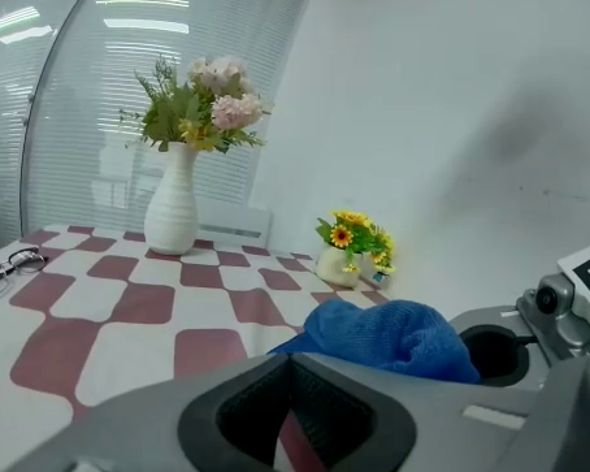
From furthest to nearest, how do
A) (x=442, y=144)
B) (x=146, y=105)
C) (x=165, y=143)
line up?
1. (x=146, y=105)
2. (x=442, y=144)
3. (x=165, y=143)

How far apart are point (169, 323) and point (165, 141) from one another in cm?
30.6

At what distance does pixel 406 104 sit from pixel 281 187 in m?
0.567

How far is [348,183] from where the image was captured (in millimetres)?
672

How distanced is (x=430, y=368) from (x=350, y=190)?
64.4cm

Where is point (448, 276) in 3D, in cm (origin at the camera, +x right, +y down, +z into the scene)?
(31.4, 7.4, 33.6)

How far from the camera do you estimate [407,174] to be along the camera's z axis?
470mm

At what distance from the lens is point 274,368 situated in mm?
81

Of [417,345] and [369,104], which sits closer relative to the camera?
[417,345]

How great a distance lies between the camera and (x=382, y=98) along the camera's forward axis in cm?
57.5

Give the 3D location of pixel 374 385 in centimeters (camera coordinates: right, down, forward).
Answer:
(3.2, 5.8, 6.1)

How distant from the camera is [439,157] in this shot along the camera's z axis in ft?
1.286

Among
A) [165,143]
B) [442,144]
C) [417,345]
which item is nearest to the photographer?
[417,345]

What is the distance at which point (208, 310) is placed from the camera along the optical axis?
0.682ft

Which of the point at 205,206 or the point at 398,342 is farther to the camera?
the point at 205,206

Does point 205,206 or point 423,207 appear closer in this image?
point 423,207

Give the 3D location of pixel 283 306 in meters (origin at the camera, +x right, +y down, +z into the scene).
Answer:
(-0.016, 0.100, 0.266)

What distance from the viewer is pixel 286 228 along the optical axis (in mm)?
919

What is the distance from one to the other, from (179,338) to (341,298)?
27.5 cm

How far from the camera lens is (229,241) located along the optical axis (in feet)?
2.662

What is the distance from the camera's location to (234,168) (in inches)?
31.23

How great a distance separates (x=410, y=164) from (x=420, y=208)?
12.8 centimetres

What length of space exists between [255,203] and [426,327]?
0.818 metres
